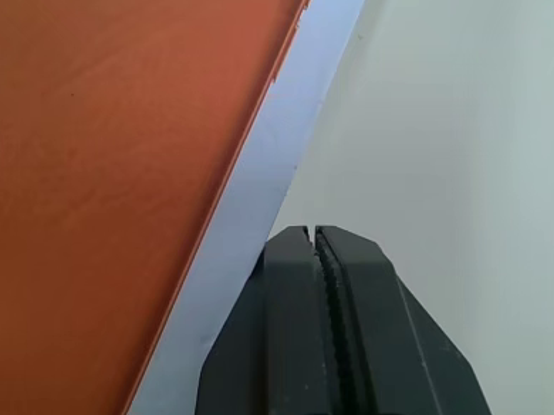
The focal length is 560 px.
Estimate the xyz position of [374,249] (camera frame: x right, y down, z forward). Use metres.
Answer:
(0.014, 0.006, 0.083)

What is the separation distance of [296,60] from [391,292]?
38 millimetres

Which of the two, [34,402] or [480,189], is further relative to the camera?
[480,189]

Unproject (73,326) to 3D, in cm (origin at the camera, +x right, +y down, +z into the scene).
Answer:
(-2.9, 1.7, 7.7)

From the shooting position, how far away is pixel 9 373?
74 millimetres

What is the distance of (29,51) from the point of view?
3.21 inches

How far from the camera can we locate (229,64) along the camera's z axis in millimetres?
90

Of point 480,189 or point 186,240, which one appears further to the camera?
point 480,189

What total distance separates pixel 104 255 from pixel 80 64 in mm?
29

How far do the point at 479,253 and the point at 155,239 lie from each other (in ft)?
0.31

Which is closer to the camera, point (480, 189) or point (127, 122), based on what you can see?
point (127, 122)

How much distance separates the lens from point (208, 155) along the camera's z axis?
0.284 feet

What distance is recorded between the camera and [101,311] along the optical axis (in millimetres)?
79

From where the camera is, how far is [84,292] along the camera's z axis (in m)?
0.08

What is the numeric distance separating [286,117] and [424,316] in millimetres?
36

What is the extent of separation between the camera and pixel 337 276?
0.251 feet

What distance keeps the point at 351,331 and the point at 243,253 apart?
2.2 centimetres

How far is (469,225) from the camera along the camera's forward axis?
14.3 centimetres

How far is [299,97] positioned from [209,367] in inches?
1.69

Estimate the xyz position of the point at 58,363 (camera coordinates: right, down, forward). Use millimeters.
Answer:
(-30, 21, 76)

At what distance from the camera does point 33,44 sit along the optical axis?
8.2 centimetres
